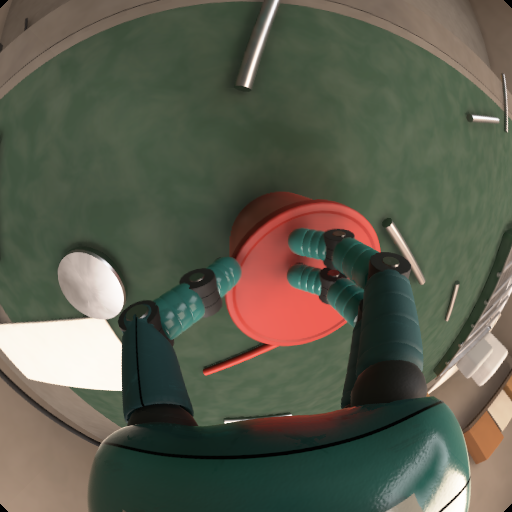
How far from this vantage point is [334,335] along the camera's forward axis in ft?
1.087

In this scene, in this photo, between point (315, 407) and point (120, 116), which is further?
point (315, 407)

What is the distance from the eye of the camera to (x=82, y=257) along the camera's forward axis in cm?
17.9

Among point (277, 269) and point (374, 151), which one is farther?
point (374, 151)

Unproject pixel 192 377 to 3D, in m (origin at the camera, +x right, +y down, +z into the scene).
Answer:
(-0.110, 0.210, 0.319)

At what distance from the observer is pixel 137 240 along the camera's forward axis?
200mm

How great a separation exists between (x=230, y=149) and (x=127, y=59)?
0.145 metres

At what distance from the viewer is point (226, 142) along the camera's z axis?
0.175m

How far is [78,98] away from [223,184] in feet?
0.606

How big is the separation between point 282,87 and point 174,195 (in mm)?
147

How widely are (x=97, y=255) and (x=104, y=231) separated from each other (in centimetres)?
2.7

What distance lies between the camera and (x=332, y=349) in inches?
13.84

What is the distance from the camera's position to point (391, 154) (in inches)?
8.06

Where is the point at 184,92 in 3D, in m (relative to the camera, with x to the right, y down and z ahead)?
(-0.064, -0.146, 0.145)

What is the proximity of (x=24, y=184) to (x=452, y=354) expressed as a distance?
1.365 meters

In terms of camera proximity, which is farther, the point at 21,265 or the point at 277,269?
the point at 21,265

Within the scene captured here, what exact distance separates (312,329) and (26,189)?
34.8 cm

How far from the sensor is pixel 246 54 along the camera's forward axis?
127mm

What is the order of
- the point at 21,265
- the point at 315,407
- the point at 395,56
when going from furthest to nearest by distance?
1. the point at 315,407
2. the point at 21,265
3. the point at 395,56

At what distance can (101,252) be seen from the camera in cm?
19.3

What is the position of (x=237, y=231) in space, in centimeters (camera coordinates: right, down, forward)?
(-1.5, -2.0, 17.2)

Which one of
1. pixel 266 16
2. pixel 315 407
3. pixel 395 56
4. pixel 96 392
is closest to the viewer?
pixel 266 16

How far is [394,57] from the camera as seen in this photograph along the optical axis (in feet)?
0.469
